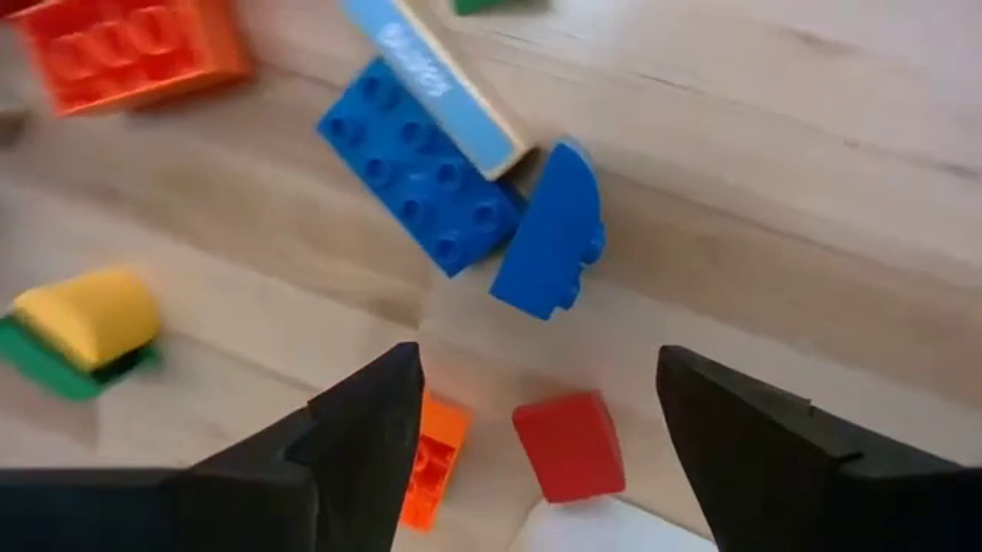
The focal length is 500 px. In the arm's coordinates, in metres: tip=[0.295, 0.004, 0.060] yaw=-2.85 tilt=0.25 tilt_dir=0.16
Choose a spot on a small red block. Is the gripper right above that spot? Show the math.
Small red block: pixel (563, 427)
Where the gripper would land: (568, 303)
Offset right in the picture: about -0.001 m
Offset up in the picture: about -0.052 m
Picture right, in the arm's axes = (cos(yaw), sin(yaw)) = (cos(-2.85), sin(-2.85)) = (-0.958, -0.287)
Picture up, in the arm's axes = (-sin(yaw), cos(yaw)) = (0.287, -0.958)
Move = offset right * picture right + offset up * picture up = -0.001 * (-0.958, -0.287) + (-0.052) * (0.287, -0.958) = (-0.014, 0.050) m
Goal = tip + move = (0.295, 0.004) + (-0.014, 0.050) = (0.281, 0.054) m
Length of the move = sqrt((-0.014)^2 + 0.050^2) = 0.052 m
Lined up (within 0.02 m)? 0.052 >= 0.02, so no
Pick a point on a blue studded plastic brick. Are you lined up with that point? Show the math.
Blue studded plastic brick: pixel (451, 207)
Where the gripper would land: (568, 303)
Offset right in the picture: about -0.037 m
Offset up in the picture: about 0.025 m
Picture right, in the arm's axes = (cos(yaw), sin(yaw)) = (cos(-2.85), sin(-2.85)) = (-0.958, -0.287)
Picture up, in the arm's axes = (-sin(yaw), cos(yaw)) = (0.287, -0.958)
Move = offset right * picture right + offset up * picture up = -0.037 * (-0.958, -0.287) + 0.025 * (0.287, -0.958) = (0.043, -0.013) m
Goal = tip + move = (0.295, 0.004) + (0.043, -0.013) = (0.338, -0.009) m
Length of the move = sqrt(0.043^2 + (-0.013)^2) = 0.045 m
Lined up (within 0.02 m)? 0.045 >= 0.02, so no
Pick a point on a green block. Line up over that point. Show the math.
Green block: pixel (42, 365)
Where the gripper would land: (568, 303)
Offset right in the picture: about -0.206 m
Offset up in the picture: about -0.043 m
Picture right, in the arm's axes = (cos(yaw), sin(yaw)) = (cos(-2.85), sin(-2.85)) = (-0.958, -0.287)
Picture up, in the arm's axes = (-sin(yaw), cos(yaw)) = (0.287, -0.958)
Move = offset right * picture right + offset up * picture up = -0.206 * (-0.958, -0.287) + (-0.043) * (0.287, -0.958) = (0.185, 0.100) m
Goal = tip + move = (0.295, 0.004) + (0.185, 0.100) = (0.480, 0.104) m
Length of the move = sqrt(0.185^2 + 0.100^2) = 0.210 m
Lined up to begin with (within 0.02 m)? 0.210 >= 0.02, so no
